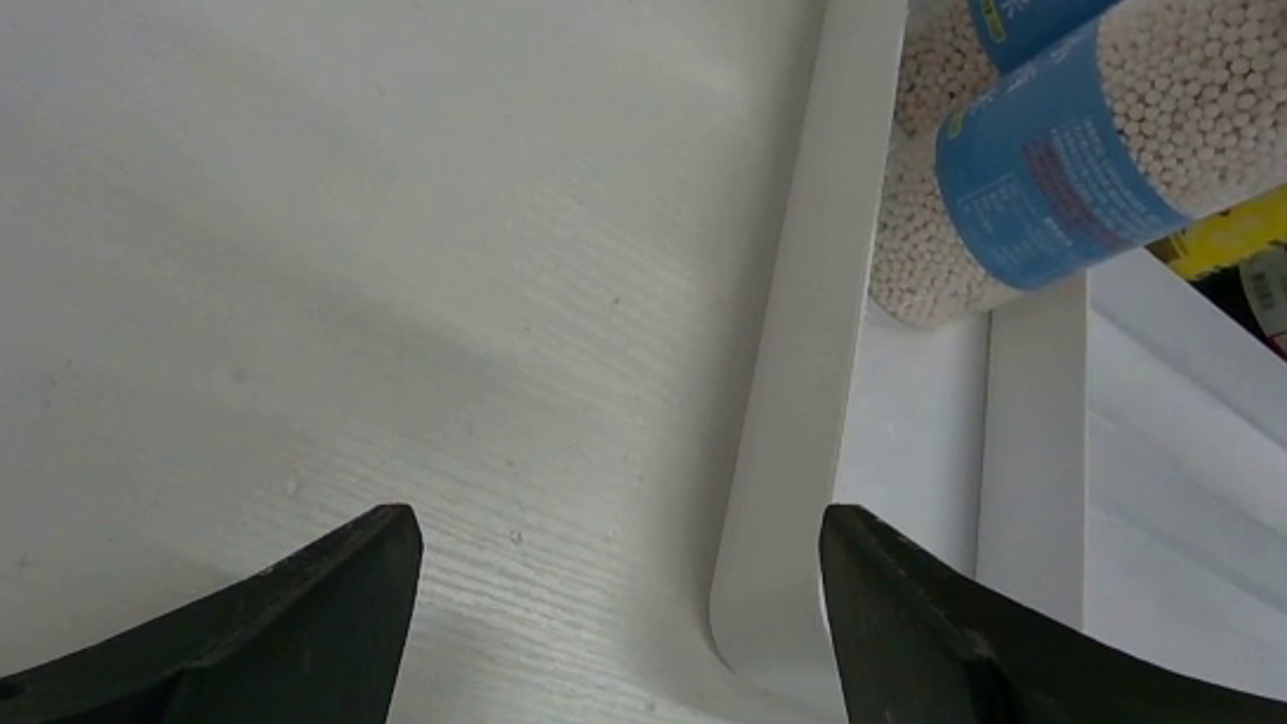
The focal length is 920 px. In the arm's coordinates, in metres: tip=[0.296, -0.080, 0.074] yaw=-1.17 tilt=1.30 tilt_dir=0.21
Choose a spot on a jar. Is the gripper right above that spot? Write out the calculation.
Jar: at (1257, 67)
Spot straight below the gripper: (464, 587)
Offset right in the picture ≈ 0.117 m
Offset up in the picture ≈ 0.100 m
Picture right, in the arm's axes = (cos(yaw), sin(yaw)) = (cos(-1.17), sin(-1.17)) = (0.390, -0.921)
Picture up, in the arm's axes = (-sin(yaw), cos(yaw)) = (0.921, 0.390)
Move = offset right × picture right + offset up × picture up = 0.117 × (0.390, -0.921) + 0.100 × (0.921, 0.390) = (0.138, -0.069) m
Goal = tip + move = (0.296, -0.080) + (0.138, -0.069) = (0.434, -0.149) m
Length of the move = √(0.138² + (-0.069)²) = 0.154 m
Lined up (within 0.02 m)? 0.154 ≥ 0.02, so no
